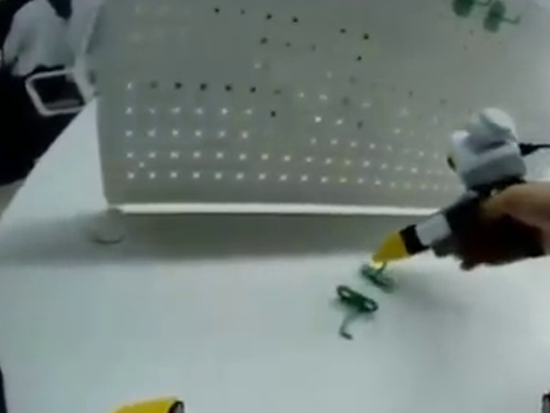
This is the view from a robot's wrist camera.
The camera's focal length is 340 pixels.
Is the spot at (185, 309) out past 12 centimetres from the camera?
yep
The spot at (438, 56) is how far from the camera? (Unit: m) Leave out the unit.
0.333
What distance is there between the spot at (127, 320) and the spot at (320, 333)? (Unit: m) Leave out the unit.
0.176
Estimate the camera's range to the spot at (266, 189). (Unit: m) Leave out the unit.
0.409
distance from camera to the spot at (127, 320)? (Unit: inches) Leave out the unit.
10.6
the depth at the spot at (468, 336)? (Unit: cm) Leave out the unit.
28.9
